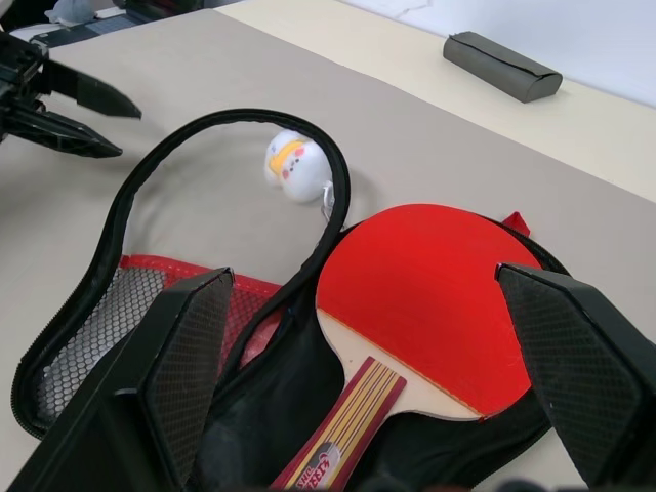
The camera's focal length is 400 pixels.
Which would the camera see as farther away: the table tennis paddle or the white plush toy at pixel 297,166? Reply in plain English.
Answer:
I think the white plush toy.
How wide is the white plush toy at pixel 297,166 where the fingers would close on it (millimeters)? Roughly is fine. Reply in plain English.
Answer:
Just about 57 mm.
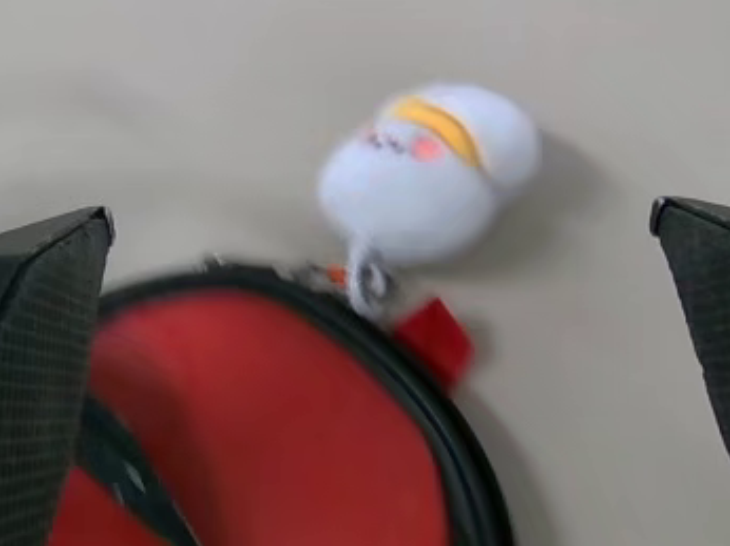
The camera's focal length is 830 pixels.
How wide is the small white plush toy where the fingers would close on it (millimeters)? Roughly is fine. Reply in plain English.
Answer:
Just about 68 mm.
